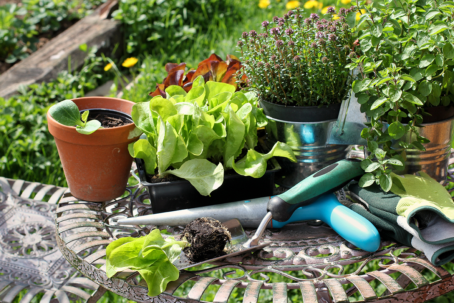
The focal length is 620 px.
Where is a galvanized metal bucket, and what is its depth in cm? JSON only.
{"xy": [303, 148], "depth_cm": 79.8}
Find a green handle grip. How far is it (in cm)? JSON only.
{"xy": [314, 188], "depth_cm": 73.2}
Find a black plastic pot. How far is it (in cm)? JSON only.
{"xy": [218, 196], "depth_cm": 78.9}
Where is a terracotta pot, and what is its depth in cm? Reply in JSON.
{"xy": [96, 153], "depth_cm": 79.2}
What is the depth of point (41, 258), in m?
1.071
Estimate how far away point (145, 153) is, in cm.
77.2
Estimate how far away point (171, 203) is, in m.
0.780
